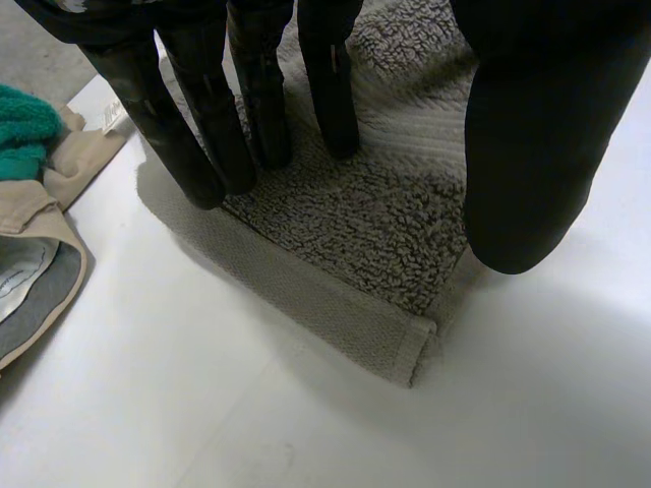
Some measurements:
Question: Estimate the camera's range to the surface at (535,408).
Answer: ~9.7 cm

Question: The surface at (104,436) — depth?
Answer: ~15.3 cm

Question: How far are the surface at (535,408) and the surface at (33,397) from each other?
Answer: ~20.9 cm

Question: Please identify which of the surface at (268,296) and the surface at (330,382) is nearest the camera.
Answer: the surface at (330,382)

